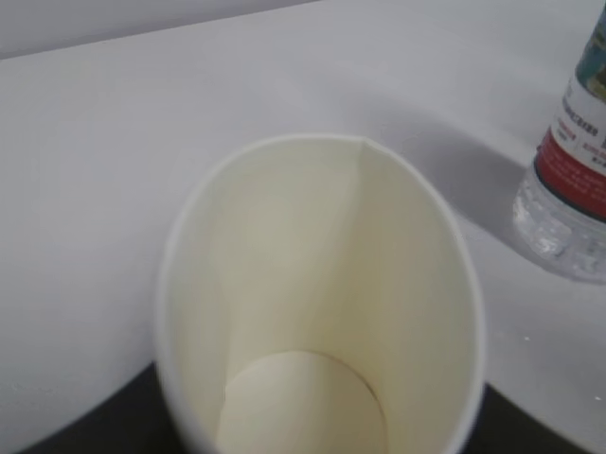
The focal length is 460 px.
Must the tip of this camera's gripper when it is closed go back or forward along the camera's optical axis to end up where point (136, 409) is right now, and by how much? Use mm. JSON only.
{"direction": "back", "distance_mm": 45}

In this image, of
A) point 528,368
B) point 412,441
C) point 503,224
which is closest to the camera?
point 412,441

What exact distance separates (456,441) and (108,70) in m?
0.323

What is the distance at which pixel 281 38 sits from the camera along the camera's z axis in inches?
15.27

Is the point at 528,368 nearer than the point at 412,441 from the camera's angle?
No

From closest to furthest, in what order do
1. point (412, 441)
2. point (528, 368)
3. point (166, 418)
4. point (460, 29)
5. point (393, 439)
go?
point (166, 418)
point (412, 441)
point (393, 439)
point (528, 368)
point (460, 29)

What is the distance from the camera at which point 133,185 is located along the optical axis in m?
0.227

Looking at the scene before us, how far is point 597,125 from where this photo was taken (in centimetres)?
16.0

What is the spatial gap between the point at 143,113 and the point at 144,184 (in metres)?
0.072

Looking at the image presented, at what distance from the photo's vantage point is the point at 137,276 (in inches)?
7.27

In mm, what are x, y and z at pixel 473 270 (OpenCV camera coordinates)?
(67, 23, 185)

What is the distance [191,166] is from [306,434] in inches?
5.91

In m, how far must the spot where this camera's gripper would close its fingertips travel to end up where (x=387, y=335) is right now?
0.021

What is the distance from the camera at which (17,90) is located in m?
0.292

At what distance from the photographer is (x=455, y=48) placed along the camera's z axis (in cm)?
38.1

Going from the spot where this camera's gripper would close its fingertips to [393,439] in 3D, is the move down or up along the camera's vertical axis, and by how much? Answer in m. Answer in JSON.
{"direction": "down", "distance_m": 0.032}

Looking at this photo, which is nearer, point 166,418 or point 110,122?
point 166,418

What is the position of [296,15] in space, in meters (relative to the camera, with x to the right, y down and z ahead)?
(-0.006, -0.181, 0.432)

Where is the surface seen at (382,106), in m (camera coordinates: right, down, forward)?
(0.051, -0.068, 0.303)

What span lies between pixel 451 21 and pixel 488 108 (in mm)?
167

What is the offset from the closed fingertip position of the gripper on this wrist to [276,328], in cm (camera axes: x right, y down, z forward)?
(-1.1, 0.4, 2.3)

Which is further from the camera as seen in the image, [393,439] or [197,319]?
[393,439]

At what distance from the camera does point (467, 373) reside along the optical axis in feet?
0.290

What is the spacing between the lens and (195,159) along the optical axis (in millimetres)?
248

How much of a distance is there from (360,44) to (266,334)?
30.3cm

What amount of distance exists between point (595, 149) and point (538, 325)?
0.067 m

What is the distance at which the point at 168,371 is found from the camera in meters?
0.085
